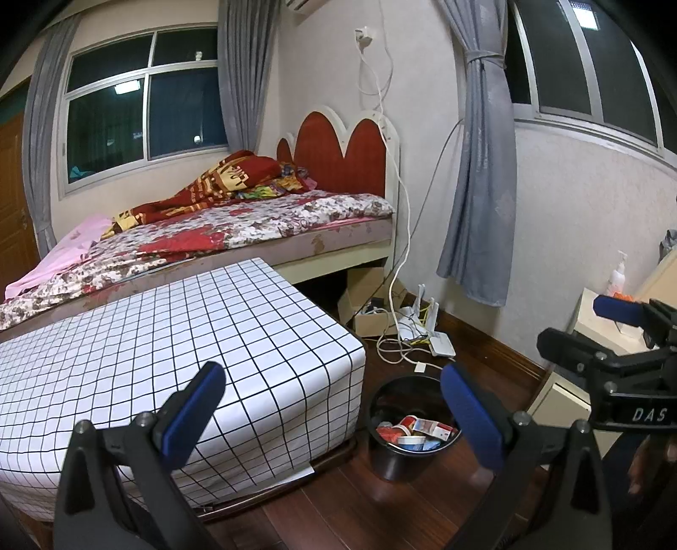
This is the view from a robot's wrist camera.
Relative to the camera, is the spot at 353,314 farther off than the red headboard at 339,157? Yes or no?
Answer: no
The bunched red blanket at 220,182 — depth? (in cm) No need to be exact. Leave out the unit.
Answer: 149
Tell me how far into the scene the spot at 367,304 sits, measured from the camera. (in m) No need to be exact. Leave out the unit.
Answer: 1.28
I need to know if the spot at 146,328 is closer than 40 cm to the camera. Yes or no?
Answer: no
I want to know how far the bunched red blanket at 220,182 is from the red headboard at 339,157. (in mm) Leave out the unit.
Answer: 782
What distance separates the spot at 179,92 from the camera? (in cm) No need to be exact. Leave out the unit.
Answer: 146
